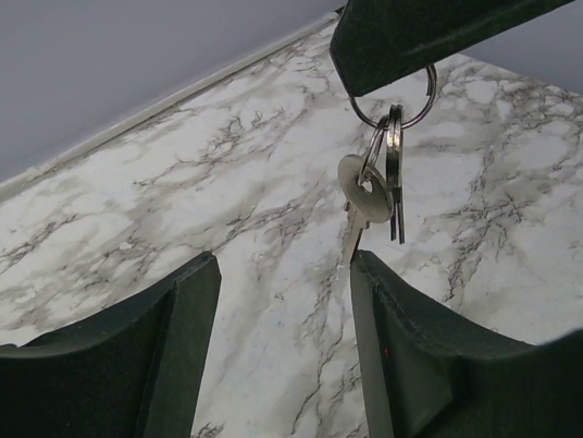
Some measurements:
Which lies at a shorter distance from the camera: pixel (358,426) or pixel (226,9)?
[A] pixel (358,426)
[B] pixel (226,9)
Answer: [A]
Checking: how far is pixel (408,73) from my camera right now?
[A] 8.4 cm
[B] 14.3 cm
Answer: [A]
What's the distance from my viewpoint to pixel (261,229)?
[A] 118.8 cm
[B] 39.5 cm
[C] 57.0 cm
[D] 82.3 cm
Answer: [B]
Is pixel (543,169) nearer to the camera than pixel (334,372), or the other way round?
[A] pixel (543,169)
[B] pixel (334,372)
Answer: [B]
